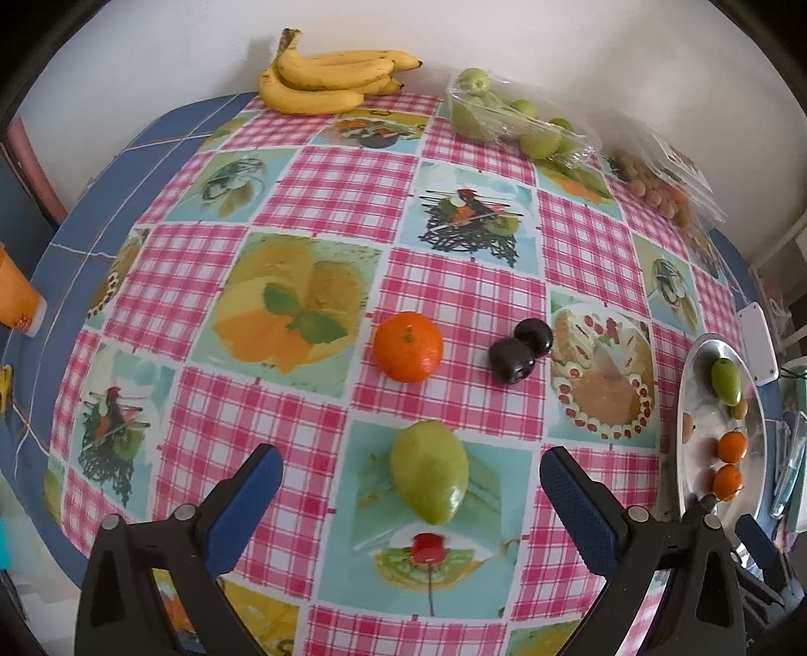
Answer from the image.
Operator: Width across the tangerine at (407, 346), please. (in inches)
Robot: 1.5 inches
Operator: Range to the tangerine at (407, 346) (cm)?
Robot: 15.9 centimeters
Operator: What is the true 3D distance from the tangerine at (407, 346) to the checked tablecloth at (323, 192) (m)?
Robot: 0.174 meters
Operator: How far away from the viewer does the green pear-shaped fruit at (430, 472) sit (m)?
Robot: 0.136 meters
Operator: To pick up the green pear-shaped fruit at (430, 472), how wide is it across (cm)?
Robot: 3.8 centimeters
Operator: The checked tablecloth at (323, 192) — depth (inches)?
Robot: 9.3 inches
